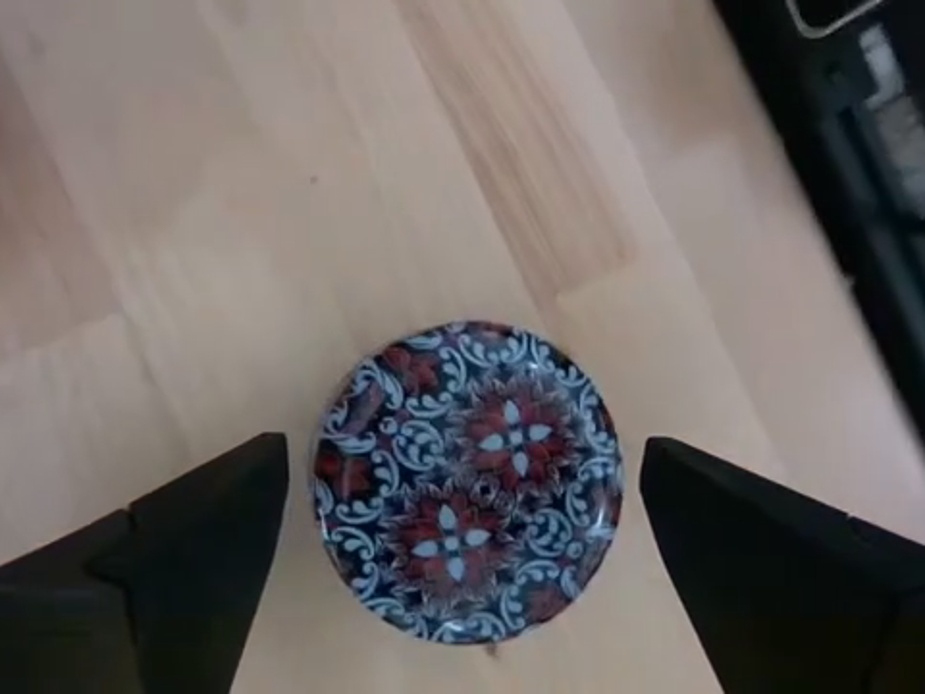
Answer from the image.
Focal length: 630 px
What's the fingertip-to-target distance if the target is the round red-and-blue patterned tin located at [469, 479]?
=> Approximately 0.008 metres
